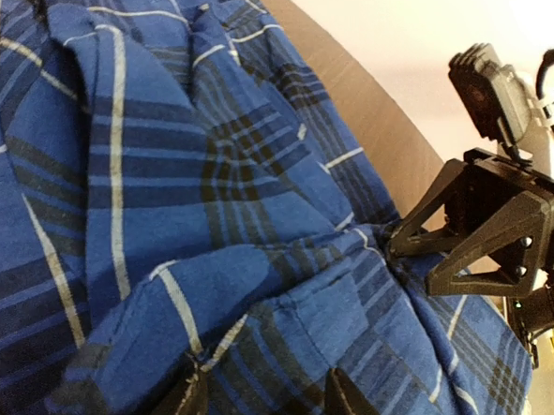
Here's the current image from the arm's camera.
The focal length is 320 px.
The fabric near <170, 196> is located 7.2 cm from the end effector's fingertips.
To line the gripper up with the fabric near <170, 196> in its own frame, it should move 3.4 cm to the left and 5.0 cm up.
